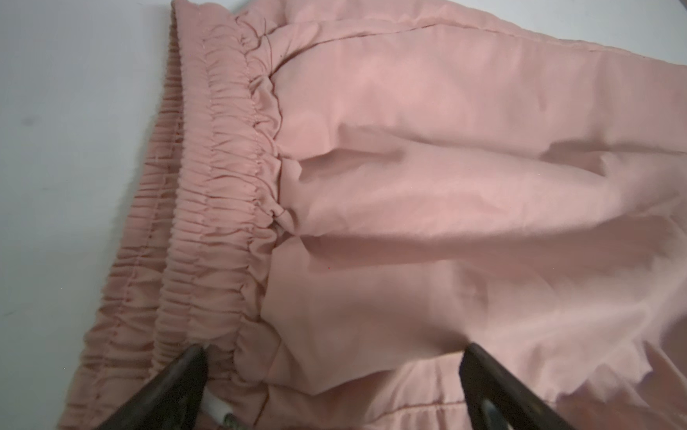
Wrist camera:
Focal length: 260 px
Which is the more distant of the spot at (245, 173) and the spot at (371, 62)? Tell me briefly.
Probably the spot at (371, 62).
If I'm looking through this camera, how far away is the spot at (535, 368) in cm? Tell me briefly.
Roughly 14.2 cm.
how far past the gathered waistband seen at (218, 204) is the spot at (535, 104), depth-wise
In cm, please. Tell me briefly.
9.4 cm.
Estimate the camera's range to the spot at (537, 111). In cm, please. Tell me briefly.
About 20.0 cm from the camera.
From the camera, how far is the spot at (70, 248) in cm? Tell me briefly.
Estimated at 10.1 cm.
Give me the depth of the spot at (203, 405). In cm, please. Tell me briefly.
Somewhere near 9.3 cm.
